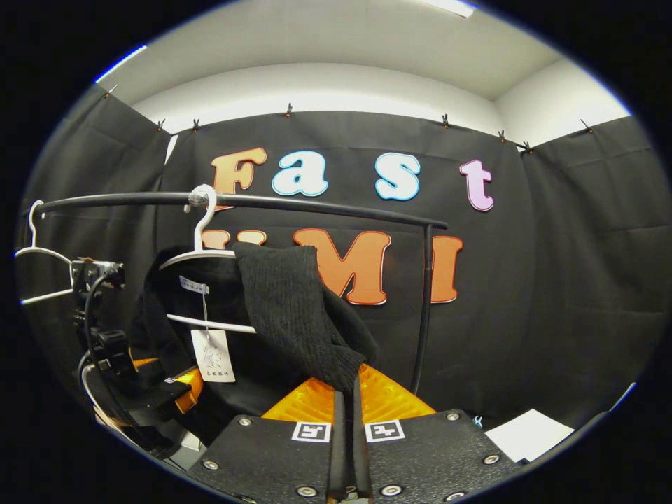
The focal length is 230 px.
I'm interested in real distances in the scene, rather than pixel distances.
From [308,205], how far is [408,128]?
98.4cm

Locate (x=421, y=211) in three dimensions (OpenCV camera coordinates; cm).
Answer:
(36.7, -19.8, 89.8)

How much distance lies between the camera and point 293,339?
0.405 ft

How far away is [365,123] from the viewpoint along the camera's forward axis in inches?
37.67

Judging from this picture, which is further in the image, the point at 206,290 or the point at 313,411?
the point at 206,290

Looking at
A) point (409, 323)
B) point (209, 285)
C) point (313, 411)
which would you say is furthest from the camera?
point (409, 323)

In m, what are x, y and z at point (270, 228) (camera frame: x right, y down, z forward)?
(-0.275, -0.112, 0.908)

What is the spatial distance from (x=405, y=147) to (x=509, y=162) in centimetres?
65.1

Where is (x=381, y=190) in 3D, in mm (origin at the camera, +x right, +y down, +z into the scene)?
(195, -303, 915)

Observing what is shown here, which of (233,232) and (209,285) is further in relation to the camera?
(233,232)

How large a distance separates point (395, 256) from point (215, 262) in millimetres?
731

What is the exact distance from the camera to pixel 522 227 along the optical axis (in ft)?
2.813

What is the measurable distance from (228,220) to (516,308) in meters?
1.479

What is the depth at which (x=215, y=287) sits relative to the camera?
0.271m

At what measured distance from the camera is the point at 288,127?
3.184 feet

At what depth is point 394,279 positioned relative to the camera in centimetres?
87.2

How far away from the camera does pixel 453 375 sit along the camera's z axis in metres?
0.809

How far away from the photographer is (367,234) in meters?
0.886

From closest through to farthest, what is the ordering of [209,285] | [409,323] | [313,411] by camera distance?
1. [313,411]
2. [209,285]
3. [409,323]

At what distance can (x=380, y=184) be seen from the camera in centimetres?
91.7

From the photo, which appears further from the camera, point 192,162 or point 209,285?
point 192,162

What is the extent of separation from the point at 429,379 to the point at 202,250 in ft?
3.474

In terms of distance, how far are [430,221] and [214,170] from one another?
1047mm
